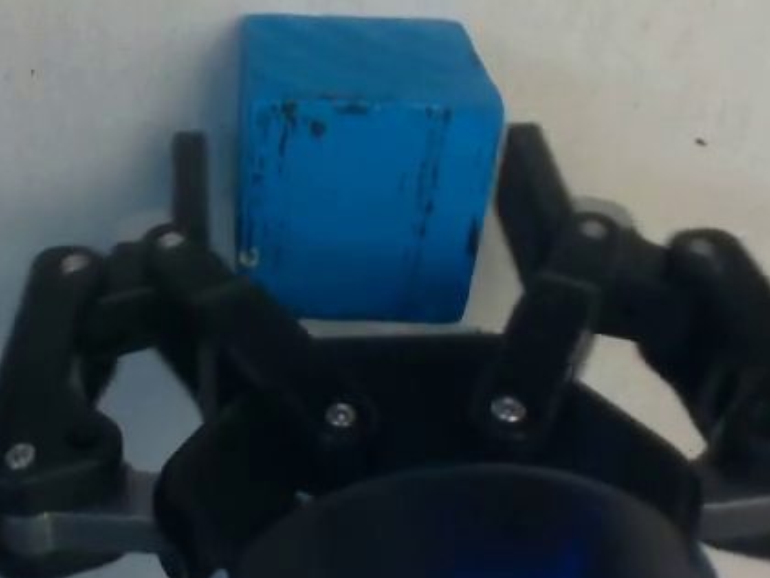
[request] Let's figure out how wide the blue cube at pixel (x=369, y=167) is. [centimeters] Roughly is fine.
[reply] Around 5 centimeters across.
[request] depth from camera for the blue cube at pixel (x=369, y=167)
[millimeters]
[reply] About 215 millimeters.
